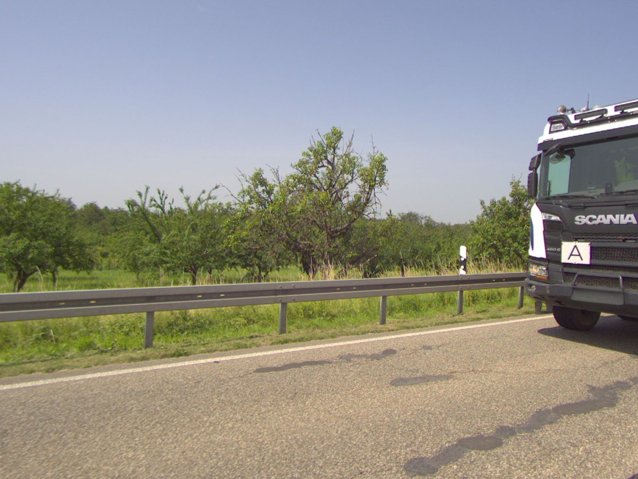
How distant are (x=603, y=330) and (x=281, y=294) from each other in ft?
17.0

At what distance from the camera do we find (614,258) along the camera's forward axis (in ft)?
22.2

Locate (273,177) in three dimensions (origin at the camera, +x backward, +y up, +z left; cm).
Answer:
(-1287, 176, 137)

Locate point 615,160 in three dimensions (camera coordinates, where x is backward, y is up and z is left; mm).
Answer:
(-8249, 1418, -5542)

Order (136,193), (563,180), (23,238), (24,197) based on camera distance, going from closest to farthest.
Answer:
(563,180), (23,238), (24,197), (136,193)

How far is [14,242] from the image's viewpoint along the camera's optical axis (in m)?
16.5

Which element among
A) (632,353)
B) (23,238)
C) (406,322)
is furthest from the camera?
(23,238)

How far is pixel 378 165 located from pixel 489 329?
6.61m

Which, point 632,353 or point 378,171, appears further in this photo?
point 378,171

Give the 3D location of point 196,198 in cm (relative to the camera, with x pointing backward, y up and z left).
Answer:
(-2258, 209, 643)

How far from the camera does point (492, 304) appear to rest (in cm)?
1042

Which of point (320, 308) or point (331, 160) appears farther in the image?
point (331, 160)

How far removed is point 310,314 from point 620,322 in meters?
5.62

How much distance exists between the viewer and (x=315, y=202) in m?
11.3

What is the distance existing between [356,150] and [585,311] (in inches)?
287

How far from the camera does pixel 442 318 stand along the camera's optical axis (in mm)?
7727

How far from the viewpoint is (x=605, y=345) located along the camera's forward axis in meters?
6.16

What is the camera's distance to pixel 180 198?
882 inches

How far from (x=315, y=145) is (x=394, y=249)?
2005cm

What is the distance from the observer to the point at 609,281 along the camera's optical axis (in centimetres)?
655

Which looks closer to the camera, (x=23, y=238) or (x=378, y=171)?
(x=378, y=171)

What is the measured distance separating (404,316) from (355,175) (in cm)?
555

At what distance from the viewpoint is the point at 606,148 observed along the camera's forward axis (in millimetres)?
7419
